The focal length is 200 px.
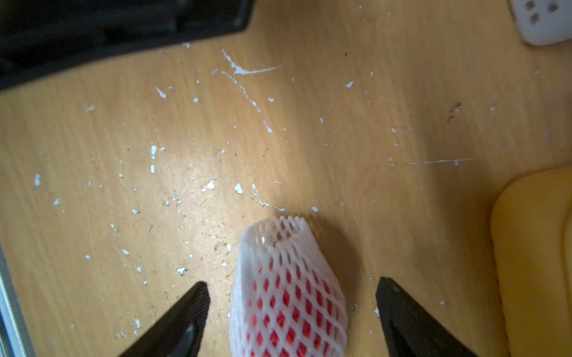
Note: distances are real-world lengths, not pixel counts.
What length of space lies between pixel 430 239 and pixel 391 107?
4.57 inches

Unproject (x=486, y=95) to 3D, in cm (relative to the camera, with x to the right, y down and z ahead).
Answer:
(17.4, -6.7, 17.7)

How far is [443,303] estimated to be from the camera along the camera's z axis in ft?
0.590

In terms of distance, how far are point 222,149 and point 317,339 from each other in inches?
5.89

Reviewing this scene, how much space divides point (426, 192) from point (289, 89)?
0.491 ft

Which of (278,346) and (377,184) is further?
(377,184)

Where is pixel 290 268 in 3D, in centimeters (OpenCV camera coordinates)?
(0.0, 5.2, 12.2)

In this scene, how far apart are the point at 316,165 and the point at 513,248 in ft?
0.534

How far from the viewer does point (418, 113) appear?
17.7 centimetres

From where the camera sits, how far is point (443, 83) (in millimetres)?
177

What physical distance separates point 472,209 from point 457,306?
83 millimetres

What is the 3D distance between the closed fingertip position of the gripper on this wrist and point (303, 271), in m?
0.030

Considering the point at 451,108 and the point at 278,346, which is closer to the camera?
the point at 278,346

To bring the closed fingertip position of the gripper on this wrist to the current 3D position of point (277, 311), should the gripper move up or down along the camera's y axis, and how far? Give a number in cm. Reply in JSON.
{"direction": "down", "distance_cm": 2.0}

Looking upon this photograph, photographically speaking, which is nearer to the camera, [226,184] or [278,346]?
[278,346]

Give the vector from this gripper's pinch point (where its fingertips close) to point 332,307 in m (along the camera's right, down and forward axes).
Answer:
(0.026, 0.026, 0.031)

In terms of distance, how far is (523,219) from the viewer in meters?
0.154

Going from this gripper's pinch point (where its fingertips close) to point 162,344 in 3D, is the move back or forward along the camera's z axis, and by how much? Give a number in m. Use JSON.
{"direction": "back", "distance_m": 0.028}

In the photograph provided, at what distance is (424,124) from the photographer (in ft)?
0.582

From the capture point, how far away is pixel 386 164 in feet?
0.585

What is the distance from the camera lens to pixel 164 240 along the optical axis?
18.2 centimetres

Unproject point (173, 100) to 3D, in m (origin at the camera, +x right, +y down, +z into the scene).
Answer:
(-0.105, -0.064, 0.180)

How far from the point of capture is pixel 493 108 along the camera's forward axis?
0.177 metres

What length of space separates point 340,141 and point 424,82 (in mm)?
88

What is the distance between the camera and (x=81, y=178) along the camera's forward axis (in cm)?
18.3
